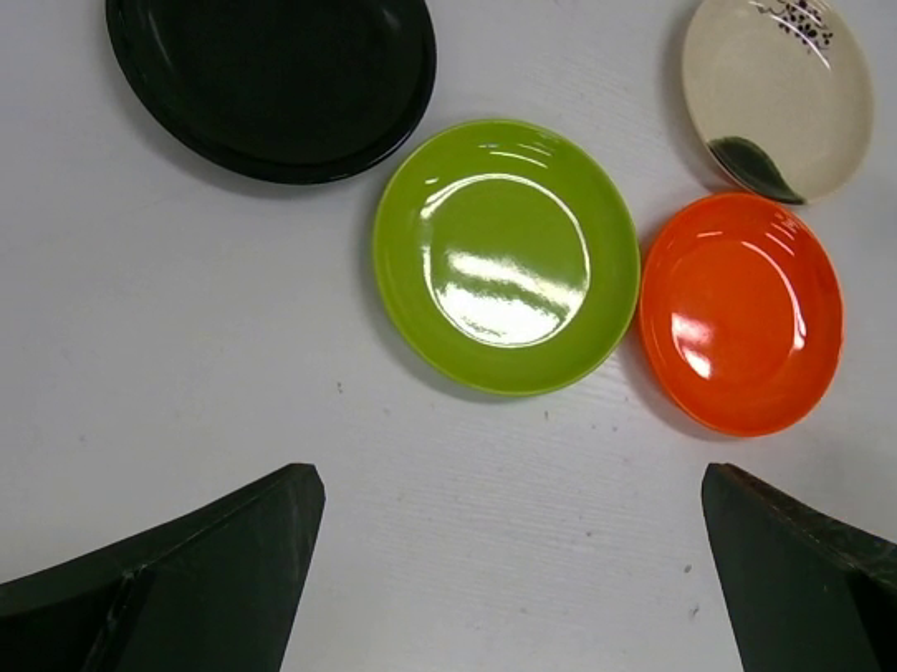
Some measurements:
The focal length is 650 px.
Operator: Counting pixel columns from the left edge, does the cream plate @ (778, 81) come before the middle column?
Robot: No.
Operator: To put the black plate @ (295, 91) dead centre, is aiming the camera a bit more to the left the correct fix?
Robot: Yes.
